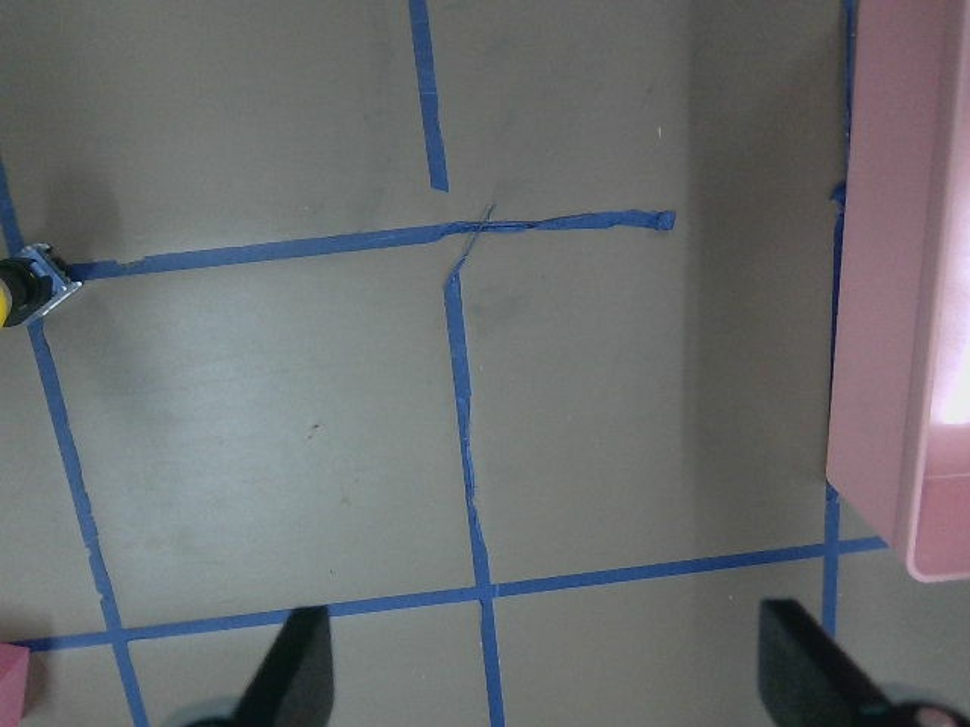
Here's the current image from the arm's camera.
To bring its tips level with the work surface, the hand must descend 0.28 m.
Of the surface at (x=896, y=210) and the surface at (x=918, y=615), the surface at (x=918, y=615) is lower.
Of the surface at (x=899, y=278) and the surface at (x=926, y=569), the surface at (x=926, y=569) is higher.
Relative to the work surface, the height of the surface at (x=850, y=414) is 0.03 m.
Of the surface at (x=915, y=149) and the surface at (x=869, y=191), the surface at (x=915, y=149) is higher.
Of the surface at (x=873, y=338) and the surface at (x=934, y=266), the surface at (x=873, y=338) is lower.
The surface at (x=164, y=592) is 0.00 m above the work surface.
